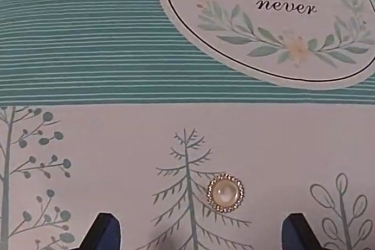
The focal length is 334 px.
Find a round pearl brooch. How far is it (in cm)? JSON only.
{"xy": [226, 195], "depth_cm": 18.7}
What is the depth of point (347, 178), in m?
0.202
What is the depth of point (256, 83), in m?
0.229
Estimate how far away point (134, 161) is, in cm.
19.1
